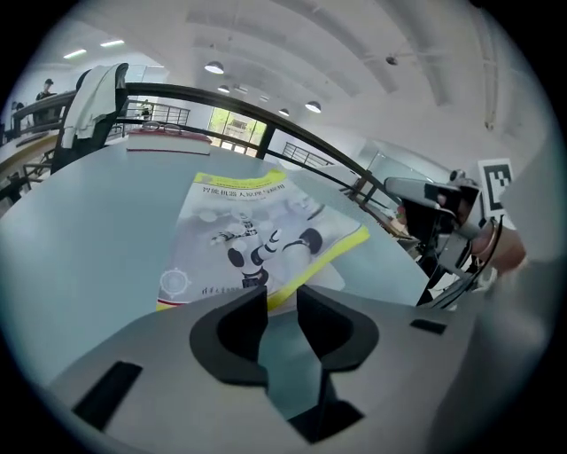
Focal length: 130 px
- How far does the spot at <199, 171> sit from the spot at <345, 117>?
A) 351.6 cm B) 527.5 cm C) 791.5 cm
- B
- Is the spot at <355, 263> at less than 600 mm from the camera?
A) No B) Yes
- B
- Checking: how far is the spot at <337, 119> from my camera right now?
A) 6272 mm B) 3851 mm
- B
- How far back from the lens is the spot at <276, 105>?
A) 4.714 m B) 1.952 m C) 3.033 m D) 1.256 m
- A
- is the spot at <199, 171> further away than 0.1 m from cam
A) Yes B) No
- A
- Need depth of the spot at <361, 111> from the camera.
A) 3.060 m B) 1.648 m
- A
